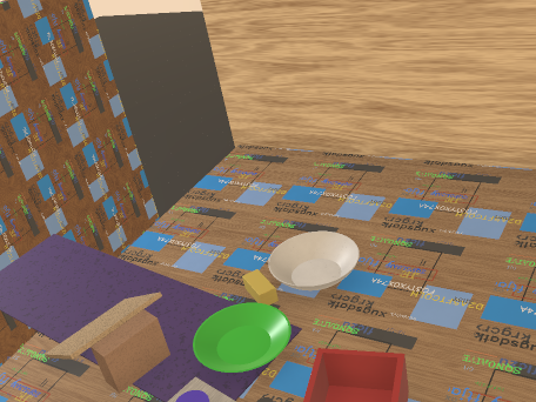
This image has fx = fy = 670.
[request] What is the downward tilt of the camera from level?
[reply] 31°.
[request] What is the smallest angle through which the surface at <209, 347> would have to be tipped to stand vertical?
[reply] 60°.
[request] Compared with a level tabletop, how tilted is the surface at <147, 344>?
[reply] 90°.
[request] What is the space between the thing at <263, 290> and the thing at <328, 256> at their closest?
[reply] 1 centimeter.
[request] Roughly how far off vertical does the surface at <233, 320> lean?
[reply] 59°.
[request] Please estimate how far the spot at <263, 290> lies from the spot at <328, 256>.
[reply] 14 centimeters.
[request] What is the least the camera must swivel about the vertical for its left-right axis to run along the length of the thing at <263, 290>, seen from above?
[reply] 62°.
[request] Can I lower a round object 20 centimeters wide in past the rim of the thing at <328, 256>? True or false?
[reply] False.
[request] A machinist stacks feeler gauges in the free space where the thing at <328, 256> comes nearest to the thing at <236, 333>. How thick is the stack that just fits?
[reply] 4 centimeters.
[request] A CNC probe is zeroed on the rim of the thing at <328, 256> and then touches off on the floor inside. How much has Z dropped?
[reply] 3 centimeters.
